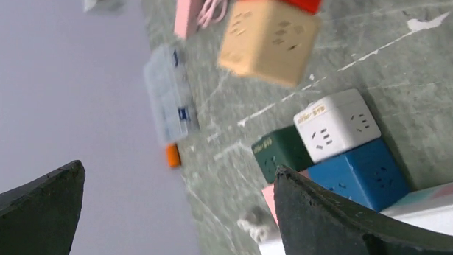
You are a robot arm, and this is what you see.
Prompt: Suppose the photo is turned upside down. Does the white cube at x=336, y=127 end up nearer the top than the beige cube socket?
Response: yes

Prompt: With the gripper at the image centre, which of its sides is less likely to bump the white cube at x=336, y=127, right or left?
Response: left

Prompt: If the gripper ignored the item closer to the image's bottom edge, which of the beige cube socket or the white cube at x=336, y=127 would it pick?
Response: the beige cube socket

